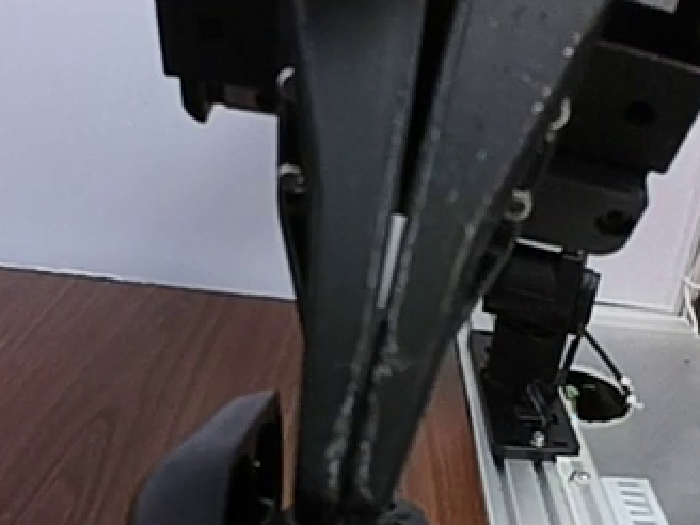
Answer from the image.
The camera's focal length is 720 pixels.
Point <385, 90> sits 0.083 meters from the camera.
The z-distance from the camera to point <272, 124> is 0.738 meters.
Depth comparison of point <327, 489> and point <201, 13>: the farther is point <201, 13>.
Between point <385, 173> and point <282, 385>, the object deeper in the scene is point <282, 385>.
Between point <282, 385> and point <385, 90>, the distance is 0.518 meters.
